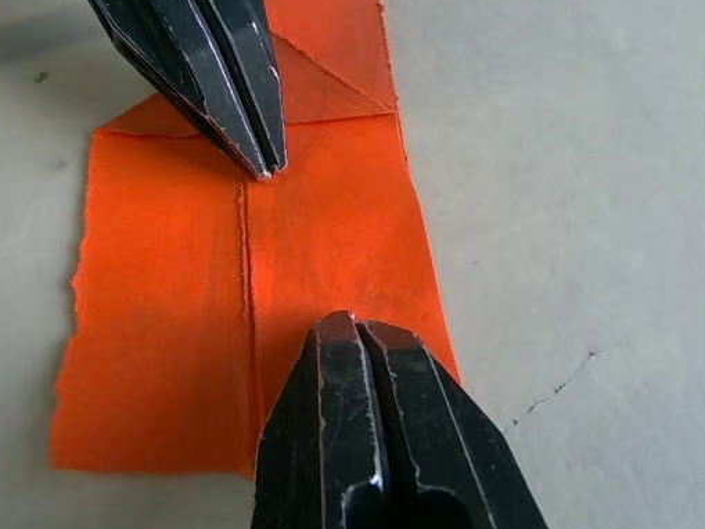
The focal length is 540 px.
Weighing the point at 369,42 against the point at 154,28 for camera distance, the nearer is the point at 154,28.
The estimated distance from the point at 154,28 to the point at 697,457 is 0.136 meters.
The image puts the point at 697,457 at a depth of 0.108 meters.
